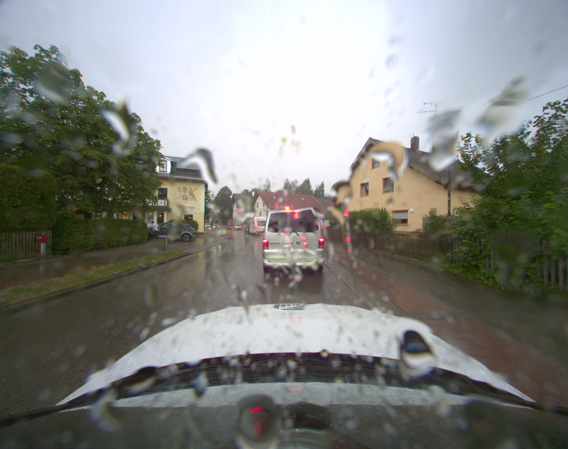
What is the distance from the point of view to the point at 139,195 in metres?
12.1

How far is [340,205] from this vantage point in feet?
73.1

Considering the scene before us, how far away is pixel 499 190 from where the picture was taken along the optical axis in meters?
5.11

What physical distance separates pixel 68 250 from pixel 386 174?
789 inches

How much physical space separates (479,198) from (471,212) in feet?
1.47

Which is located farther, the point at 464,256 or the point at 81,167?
the point at 81,167

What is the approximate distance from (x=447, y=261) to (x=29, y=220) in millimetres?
14066

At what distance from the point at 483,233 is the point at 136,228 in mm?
17062

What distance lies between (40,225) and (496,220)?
14.7m

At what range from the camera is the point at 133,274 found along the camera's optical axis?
23.4 feet

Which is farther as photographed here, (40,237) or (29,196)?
(40,237)

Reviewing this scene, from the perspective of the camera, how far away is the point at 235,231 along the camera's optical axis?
52.9 meters

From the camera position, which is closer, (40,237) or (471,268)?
(471,268)

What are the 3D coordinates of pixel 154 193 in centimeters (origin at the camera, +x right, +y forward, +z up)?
(-821, 1303, 178)

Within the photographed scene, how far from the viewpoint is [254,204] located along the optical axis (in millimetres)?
55090

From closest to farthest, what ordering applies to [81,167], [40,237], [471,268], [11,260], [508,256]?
[508,256] → [471,268] → [11,260] → [40,237] → [81,167]

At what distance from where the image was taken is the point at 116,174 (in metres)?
10.3

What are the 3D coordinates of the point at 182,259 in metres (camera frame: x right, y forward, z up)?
(-5.19, 10.47, -1.78)

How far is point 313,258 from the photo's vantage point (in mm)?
6059

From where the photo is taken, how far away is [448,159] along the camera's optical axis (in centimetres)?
612

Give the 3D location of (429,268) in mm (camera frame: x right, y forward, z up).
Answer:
(4362, 6535, -1367)

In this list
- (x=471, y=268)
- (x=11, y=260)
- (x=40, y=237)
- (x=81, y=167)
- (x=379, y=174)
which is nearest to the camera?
(x=471, y=268)

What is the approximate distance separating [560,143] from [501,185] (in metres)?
1.52
